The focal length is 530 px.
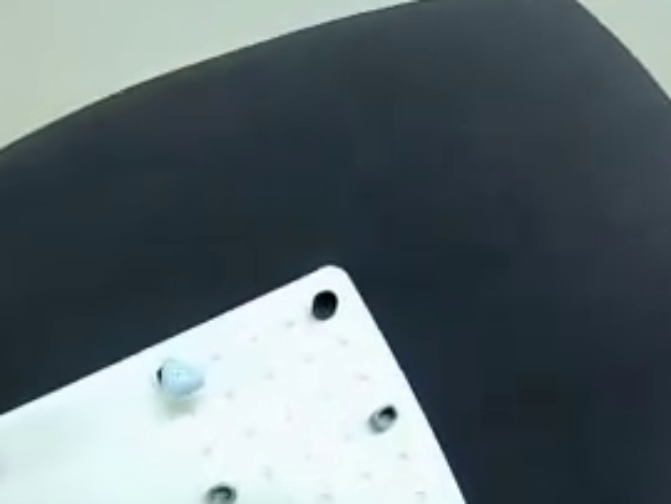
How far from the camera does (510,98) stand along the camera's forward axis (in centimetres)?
36.3

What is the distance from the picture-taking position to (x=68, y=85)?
139.4 cm

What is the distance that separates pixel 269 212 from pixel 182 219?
0.158 ft

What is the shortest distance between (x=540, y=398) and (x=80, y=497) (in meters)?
0.236

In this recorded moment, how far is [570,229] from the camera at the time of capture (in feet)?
1.025

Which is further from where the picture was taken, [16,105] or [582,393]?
[16,105]

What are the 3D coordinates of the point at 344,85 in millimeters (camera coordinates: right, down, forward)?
(11, -112, 346)

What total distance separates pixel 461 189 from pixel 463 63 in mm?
124

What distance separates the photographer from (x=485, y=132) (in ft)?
1.118

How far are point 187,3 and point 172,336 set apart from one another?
1.660 meters

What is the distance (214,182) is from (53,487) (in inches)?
7.39

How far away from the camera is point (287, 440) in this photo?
22.5cm

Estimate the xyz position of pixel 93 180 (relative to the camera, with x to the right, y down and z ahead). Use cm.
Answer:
(-14.1, -4.7, 29.1)

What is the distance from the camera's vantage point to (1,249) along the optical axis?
263 millimetres

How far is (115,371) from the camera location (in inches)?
9.08

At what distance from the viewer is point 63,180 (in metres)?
0.290

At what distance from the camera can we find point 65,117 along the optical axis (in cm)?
31.7

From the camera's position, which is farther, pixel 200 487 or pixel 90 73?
pixel 90 73

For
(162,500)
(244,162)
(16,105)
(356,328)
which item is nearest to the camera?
(162,500)

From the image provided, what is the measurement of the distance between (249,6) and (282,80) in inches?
56.87

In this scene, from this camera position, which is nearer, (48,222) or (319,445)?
(319,445)

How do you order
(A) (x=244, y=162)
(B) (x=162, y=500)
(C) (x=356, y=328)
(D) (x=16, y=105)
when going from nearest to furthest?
(B) (x=162, y=500) < (C) (x=356, y=328) < (A) (x=244, y=162) < (D) (x=16, y=105)

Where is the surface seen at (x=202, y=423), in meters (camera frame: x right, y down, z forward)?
(-0.059, 0.078, 0.224)
